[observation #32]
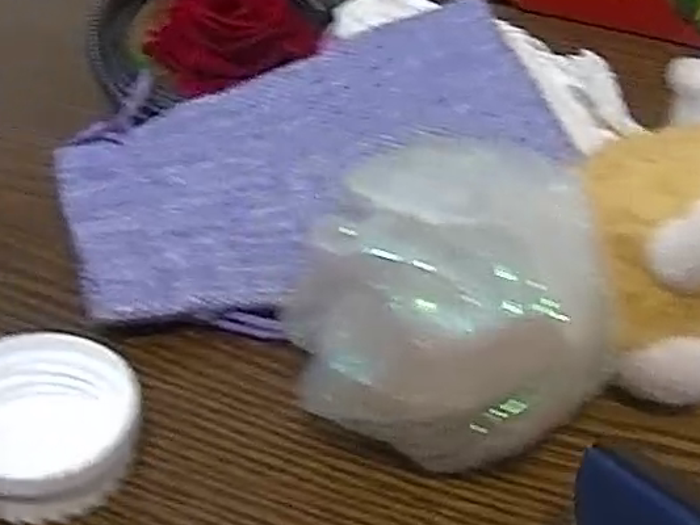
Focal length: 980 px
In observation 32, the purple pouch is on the left.
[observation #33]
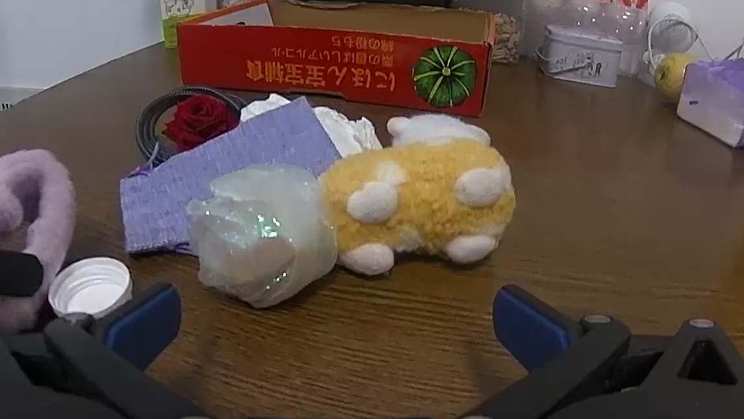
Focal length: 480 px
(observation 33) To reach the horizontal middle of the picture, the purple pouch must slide left.
